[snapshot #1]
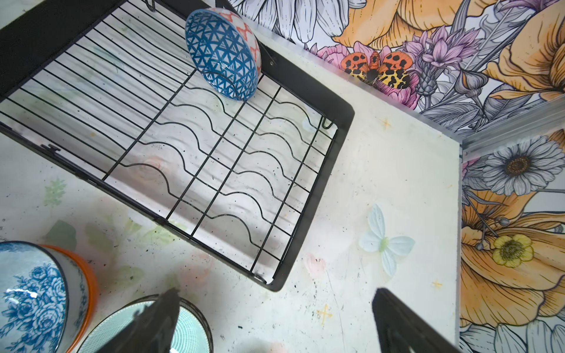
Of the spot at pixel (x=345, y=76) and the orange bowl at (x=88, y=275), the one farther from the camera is the spot at pixel (x=345, y=76).
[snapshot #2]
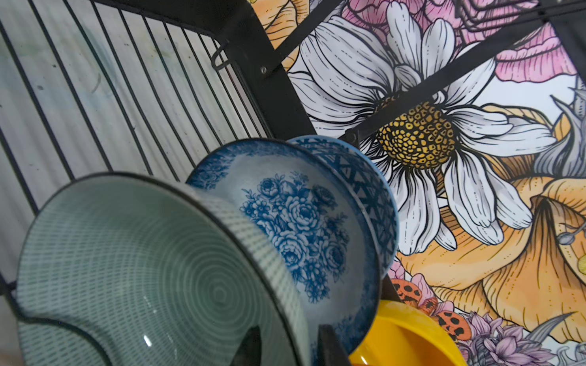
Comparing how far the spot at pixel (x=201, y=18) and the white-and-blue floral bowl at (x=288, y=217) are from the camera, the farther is the spot at pixel (x=201, y=18).
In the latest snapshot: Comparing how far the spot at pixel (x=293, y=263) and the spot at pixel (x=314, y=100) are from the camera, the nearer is the spot at pixel (x=293, y=263).
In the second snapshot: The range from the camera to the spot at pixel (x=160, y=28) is 23.0cm.
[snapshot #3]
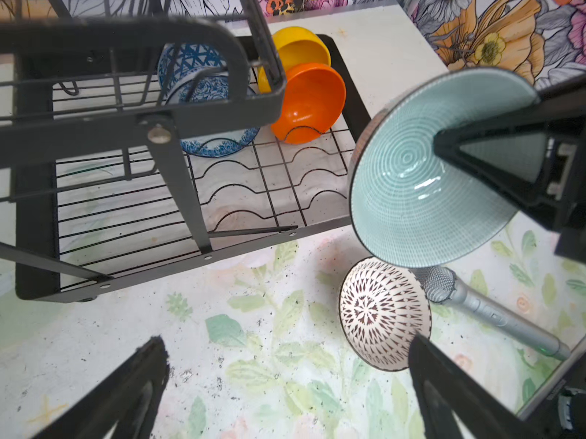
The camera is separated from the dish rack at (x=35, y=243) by 23.6cm.
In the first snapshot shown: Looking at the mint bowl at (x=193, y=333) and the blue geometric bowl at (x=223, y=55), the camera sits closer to the mint bowl.
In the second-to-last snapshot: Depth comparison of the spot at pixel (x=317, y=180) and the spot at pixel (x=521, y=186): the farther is the spot at pixel (x=521, y=186).
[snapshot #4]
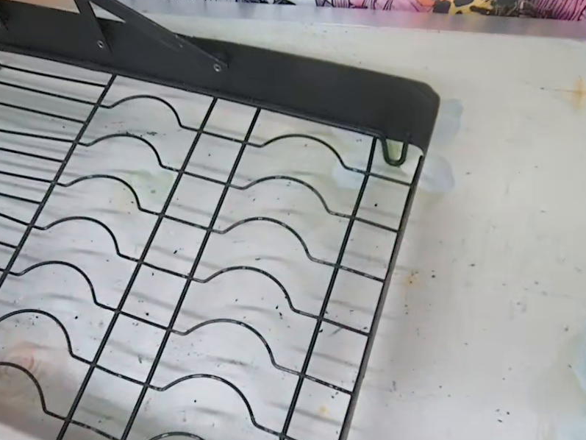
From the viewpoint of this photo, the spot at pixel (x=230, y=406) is 29.0cm away.
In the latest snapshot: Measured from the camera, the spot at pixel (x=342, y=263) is 32.0cm away.
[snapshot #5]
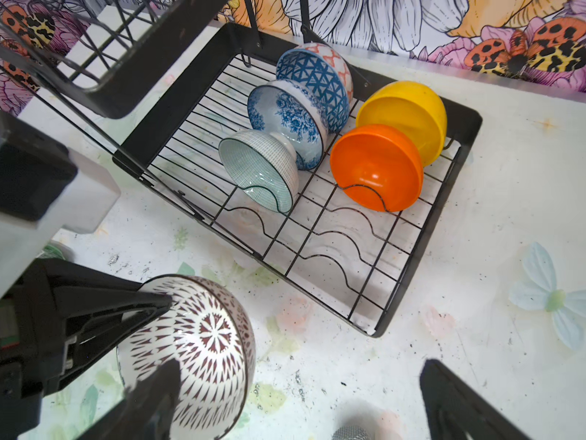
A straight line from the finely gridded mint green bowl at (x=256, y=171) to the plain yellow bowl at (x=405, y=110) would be 20.2cm long.
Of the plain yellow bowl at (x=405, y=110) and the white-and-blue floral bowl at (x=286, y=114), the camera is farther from the white-and-blue floral bowl.
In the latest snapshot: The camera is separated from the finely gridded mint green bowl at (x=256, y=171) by 35.4cm.
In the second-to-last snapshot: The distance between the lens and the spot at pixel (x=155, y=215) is 34.8cm.
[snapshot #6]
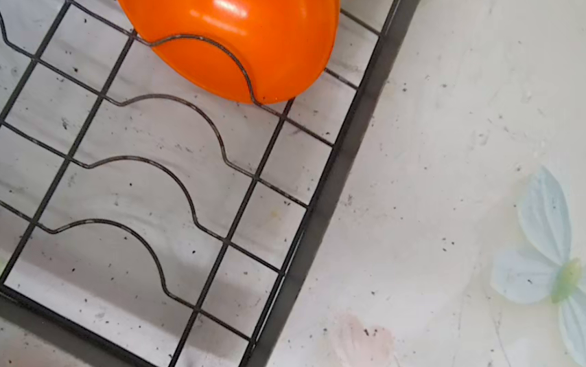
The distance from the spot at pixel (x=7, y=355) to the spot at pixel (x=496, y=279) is 28.1cm.
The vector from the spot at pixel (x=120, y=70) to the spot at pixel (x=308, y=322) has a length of 16.8cm.
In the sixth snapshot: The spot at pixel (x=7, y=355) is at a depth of 21.8cm.
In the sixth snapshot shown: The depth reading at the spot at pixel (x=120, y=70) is 25.3cm.
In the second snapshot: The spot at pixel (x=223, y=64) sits 27.2cm from the camera.
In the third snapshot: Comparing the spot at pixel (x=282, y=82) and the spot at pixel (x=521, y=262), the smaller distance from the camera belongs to the spot at pixel (x=282, y=82).
